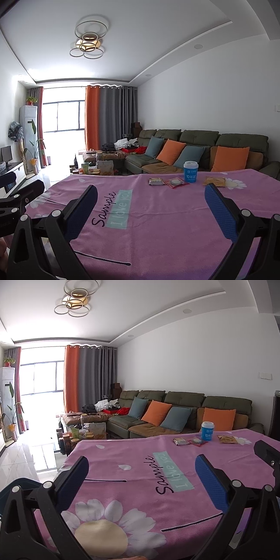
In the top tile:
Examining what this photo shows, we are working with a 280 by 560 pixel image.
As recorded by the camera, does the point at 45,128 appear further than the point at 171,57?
Yes

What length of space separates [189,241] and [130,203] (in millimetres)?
198

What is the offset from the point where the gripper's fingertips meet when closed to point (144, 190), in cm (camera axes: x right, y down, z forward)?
(0.2, 12.4, 29.7)

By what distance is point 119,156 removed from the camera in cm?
264.8

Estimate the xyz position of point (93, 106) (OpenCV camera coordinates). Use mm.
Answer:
(-1407, -1005, 3690)

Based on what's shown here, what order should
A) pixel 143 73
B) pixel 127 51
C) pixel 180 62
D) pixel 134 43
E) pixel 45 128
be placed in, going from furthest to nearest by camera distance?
pixel 45 128, pixel 143 73, pixel 180 62, pixel 127 51, pixel 134 43

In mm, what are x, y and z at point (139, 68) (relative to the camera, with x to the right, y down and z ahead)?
(-50, -1802, 2994)

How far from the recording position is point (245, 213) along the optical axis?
0.052 metres

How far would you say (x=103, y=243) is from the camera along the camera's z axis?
0.183 metres

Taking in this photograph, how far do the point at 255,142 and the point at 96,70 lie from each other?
11.452 ft

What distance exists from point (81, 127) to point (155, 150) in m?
2.722

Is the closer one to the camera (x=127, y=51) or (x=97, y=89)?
(x=127, y=51)

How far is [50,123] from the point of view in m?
3.549

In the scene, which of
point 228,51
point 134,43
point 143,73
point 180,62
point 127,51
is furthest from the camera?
point 143,73

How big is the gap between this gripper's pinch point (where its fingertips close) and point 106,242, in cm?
17.6

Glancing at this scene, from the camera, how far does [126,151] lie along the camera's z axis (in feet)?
9.472

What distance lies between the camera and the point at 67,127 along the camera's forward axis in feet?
12.446

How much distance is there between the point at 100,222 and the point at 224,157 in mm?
1403

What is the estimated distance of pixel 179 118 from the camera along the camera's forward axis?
8.343ft

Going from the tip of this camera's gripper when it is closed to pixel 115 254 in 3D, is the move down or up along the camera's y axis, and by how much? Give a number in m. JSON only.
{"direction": "down", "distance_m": 0.146}

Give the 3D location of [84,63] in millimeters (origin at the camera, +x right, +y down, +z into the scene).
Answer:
(-1250, -1694, 2377)

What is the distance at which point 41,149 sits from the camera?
2.971 m

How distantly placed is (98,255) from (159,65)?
319.2 centimetres

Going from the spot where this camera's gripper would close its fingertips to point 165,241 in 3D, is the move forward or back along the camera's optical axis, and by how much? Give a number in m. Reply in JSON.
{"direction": "forward", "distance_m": 0.064}

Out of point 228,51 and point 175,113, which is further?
point 175,113

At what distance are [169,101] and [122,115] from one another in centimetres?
174.0

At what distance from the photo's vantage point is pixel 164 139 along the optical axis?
96.38 inches
